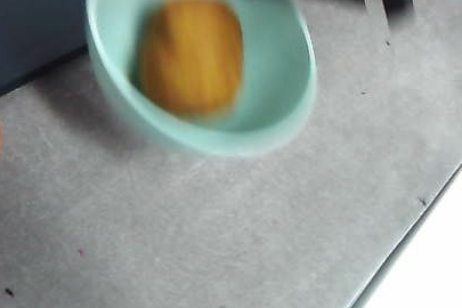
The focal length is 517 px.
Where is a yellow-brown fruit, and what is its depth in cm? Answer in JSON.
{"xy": [190, 53], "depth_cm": 29.7}
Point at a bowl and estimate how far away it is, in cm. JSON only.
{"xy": [278, 112], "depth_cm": 31.7}
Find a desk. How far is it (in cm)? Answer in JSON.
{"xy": [165, 271], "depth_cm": 31.9}
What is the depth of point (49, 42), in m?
0.334
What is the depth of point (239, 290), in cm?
33.6
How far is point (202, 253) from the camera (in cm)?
33.4
